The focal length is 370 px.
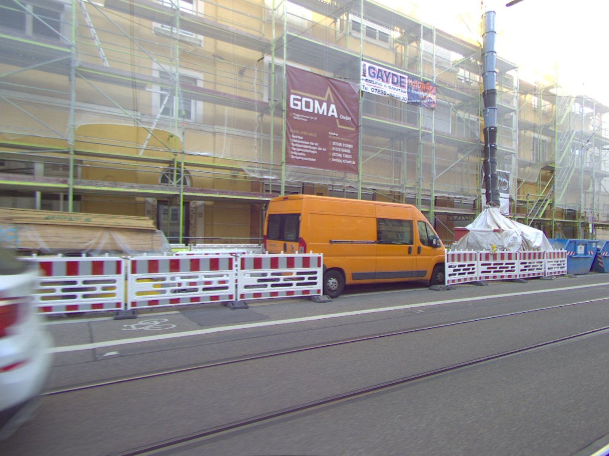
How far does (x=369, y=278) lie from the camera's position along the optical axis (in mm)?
9936

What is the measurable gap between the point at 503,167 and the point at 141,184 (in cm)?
1981

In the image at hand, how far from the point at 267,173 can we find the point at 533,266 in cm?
1079

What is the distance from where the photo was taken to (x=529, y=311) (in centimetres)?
769

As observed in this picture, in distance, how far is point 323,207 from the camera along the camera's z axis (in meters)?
9.06

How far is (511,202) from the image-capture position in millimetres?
18707

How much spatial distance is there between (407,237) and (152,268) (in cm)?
705

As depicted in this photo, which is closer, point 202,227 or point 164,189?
point 164,189

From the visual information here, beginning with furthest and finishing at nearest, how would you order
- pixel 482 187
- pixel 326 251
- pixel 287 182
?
pixel 482 187
pixel 287 182
pixel 326 251

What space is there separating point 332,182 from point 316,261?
4500 mm

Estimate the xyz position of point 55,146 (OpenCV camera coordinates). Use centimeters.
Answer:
(-666, -210, 977)

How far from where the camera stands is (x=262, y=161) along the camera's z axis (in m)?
13.2

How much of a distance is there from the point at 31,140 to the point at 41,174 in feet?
3.30

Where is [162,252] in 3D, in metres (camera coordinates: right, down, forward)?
(-3.64, 0.59, 9.45)

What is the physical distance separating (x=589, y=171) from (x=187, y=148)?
77.9 feet

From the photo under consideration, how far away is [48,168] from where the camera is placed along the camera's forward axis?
1023 centimetres

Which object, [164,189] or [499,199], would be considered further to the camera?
[499,199]

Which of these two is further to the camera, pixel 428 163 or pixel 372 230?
pixel 428 163

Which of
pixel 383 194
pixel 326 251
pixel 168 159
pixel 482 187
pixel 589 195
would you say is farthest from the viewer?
pixel 589 195

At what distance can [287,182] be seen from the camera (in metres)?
12.7

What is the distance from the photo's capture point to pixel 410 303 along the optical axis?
8.19 m

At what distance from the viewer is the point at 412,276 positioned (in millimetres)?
10837

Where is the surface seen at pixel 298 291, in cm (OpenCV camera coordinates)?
(-14, 140, 858)
